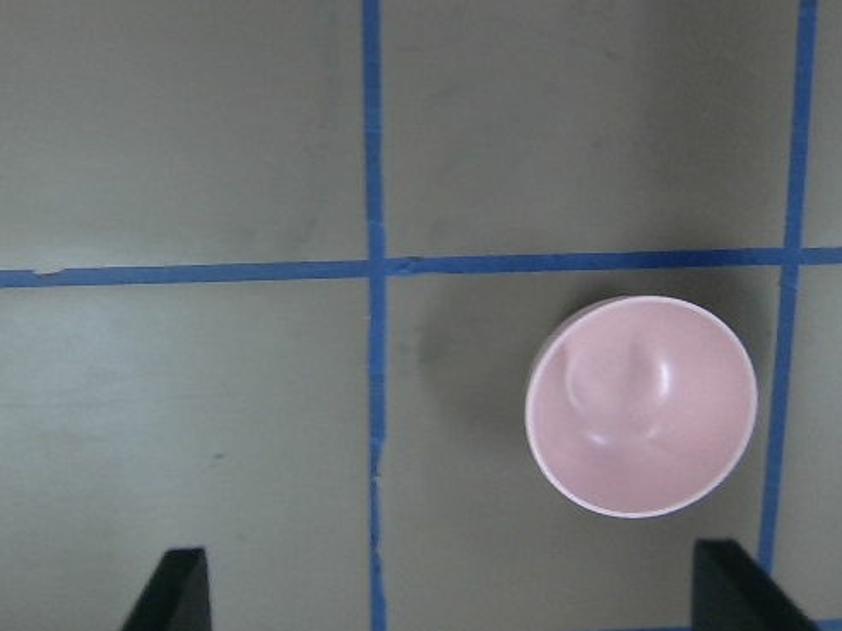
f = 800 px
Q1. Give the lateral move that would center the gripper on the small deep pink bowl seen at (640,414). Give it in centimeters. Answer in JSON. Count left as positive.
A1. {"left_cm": -13.2}

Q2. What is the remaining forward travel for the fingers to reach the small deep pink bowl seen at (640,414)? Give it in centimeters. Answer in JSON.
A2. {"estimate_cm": 29.6}

